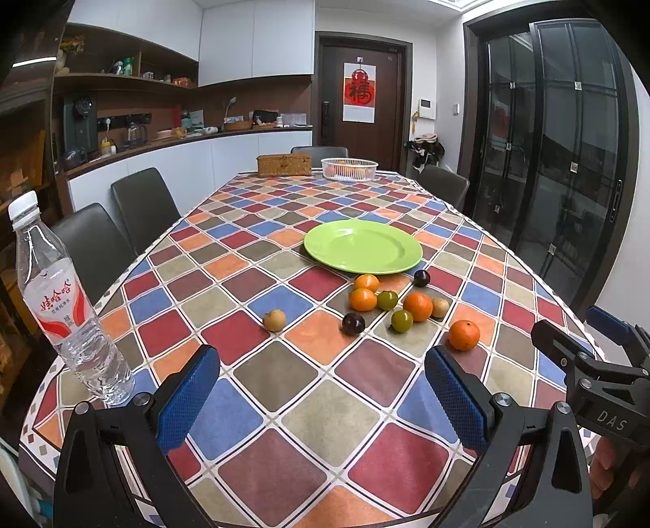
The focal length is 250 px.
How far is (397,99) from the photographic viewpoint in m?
2.059

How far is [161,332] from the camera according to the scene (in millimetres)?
276

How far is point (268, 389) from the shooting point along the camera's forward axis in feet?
0.736

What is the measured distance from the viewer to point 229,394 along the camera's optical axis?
215 mm

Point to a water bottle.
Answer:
(60, 309)

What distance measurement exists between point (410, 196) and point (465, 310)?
0.618m

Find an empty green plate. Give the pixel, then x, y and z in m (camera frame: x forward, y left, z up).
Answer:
(362, 246), at (0.474, -0.078, 0.057)

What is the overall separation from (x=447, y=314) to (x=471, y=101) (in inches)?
82.69

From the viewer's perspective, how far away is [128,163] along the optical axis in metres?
0.837

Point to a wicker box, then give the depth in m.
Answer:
(284, 164), 1.065 m

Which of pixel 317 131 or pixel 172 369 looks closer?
pixel 172 369

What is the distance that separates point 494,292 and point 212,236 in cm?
58.7

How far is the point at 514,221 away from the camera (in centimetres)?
132.7

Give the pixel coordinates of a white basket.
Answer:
[349, 169]

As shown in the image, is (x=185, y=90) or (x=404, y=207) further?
(x=185, y=90)

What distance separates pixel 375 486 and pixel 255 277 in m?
0.330

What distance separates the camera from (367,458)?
0.543 ft

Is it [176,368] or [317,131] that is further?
[317,131]

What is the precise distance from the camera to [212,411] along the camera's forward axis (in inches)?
7.74

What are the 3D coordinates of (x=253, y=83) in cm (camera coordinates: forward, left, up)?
(169.0, 61.6, 172.8)

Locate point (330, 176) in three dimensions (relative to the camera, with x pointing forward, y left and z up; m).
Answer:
(1.048, -0.038, 0.442)
